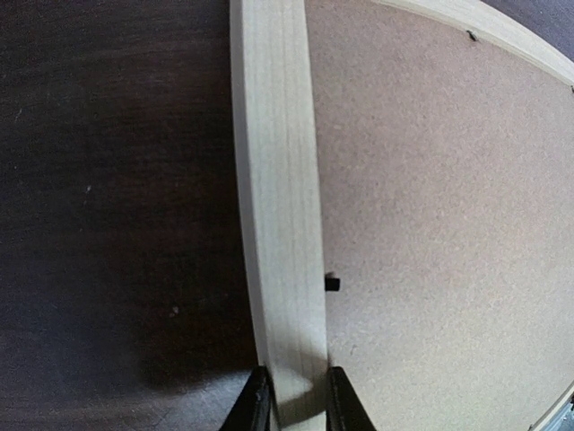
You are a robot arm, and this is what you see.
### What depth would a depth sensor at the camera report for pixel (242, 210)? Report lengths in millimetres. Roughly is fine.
87 millimetres.

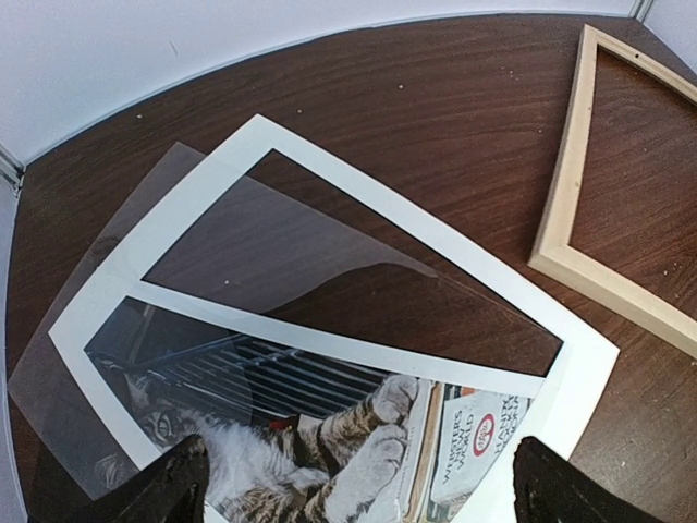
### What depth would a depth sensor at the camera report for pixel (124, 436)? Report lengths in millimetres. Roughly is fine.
225 millimetres.

